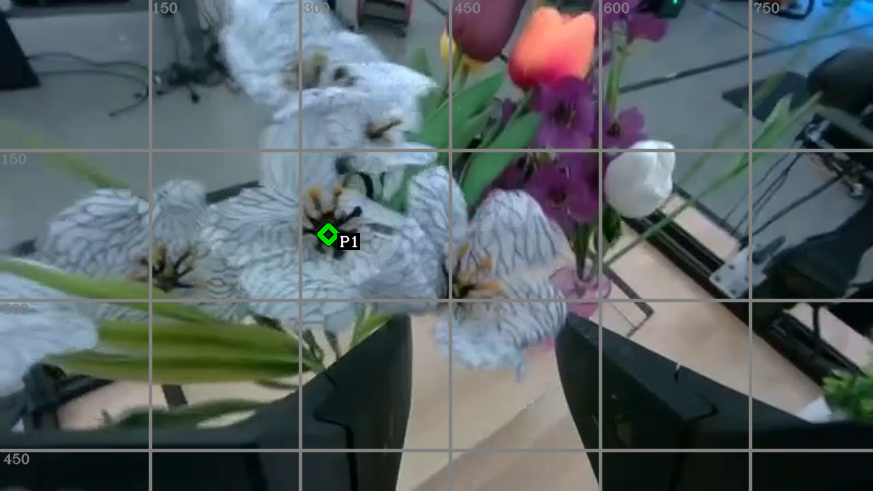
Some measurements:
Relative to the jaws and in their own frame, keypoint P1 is 3.8 cm left, 2.1 cm up and 1.0 cm forward.
